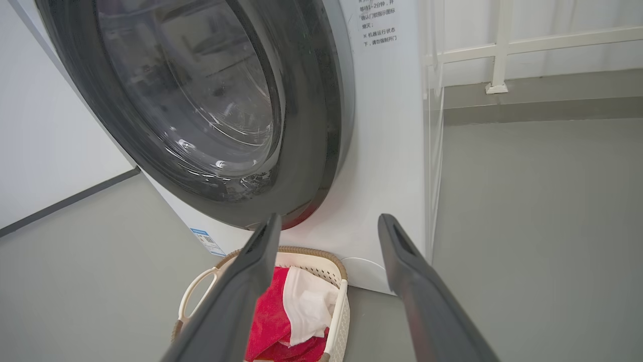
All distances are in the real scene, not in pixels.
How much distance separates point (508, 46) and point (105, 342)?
155.1 cm

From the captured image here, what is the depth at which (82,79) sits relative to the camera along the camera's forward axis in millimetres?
386

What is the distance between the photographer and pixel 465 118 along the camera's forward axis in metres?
0.924

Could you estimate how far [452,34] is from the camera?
3.092 feet

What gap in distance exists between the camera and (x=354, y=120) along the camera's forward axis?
0.935ft

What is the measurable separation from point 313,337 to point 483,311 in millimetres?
308

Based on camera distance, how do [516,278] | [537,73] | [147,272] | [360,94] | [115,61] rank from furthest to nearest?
[537,73], [147,272], [516,278], [115,61], [360,94]

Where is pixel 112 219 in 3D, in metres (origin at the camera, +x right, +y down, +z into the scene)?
(-0.985, 0.193, 1.136)

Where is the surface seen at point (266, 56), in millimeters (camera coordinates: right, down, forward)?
(-53, -121, 242)

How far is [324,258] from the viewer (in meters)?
0.464

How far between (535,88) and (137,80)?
4.007 ft

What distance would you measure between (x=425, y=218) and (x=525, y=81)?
1001 mm

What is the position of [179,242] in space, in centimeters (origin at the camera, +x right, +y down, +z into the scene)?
(-49.9, 22.4, 86.2)

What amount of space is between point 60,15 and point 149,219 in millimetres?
927

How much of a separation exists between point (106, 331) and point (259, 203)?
0.655m

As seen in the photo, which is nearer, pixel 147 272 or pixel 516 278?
pixel 516 278

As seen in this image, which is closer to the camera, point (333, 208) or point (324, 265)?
point (333, 208)

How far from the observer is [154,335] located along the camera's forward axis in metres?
0.589

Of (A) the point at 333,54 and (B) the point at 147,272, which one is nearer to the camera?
(A) the point at 333,54

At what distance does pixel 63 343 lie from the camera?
2.090 ft

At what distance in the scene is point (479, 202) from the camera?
637mm

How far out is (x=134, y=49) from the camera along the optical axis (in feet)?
1.268

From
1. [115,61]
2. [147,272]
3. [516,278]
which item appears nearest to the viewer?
[115,61]
